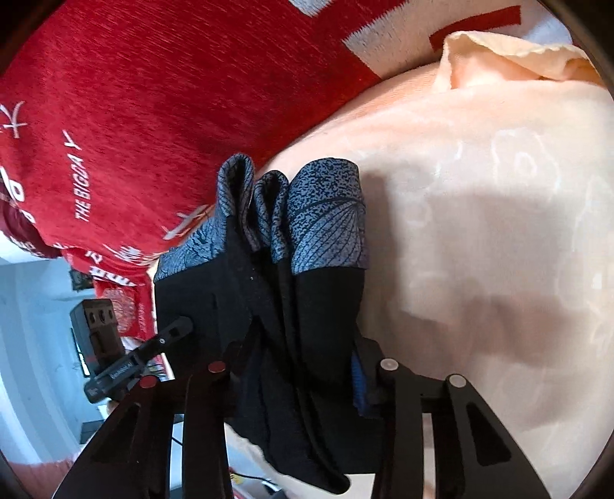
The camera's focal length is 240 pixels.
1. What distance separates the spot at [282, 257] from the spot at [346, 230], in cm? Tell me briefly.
Straight-line distance, the spot at [282, 257] to the spot at [346, 230]: 3 centimeters.
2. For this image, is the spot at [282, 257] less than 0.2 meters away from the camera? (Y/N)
Y
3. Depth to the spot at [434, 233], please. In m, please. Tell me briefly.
From the lens, the spot at [434, 233] is about 0.12 meters away.
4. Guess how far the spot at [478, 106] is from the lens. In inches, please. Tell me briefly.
The spot at [478, 106] appears at a camera distance of 4 inches.
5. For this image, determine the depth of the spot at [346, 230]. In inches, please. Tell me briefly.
Measured from the camera, the spot at [346, 230] is 4 inches away.
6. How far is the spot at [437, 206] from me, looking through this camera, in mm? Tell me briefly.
The estimated depth of the spot at [437, 206] from the camera is 119 millimeters.
